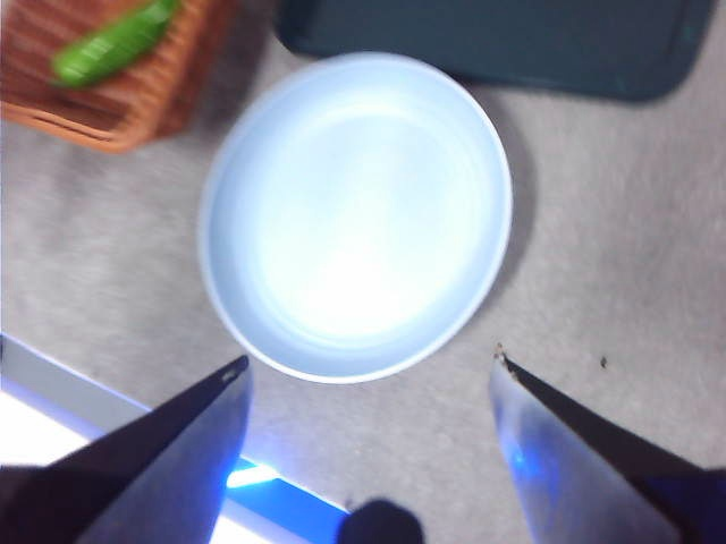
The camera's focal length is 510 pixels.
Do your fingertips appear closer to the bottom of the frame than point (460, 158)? yes
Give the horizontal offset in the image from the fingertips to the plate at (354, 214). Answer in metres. 0.011 to the left
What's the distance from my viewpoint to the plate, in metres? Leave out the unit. 0.331
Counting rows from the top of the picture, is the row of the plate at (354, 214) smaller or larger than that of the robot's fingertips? smaller
